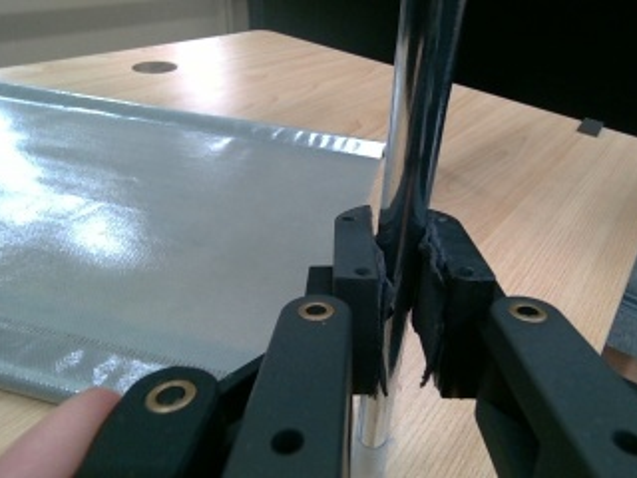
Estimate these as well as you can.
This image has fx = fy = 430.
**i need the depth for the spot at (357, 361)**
8.0 cm

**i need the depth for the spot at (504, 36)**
107.1 cm

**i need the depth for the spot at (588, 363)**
5.8 cm

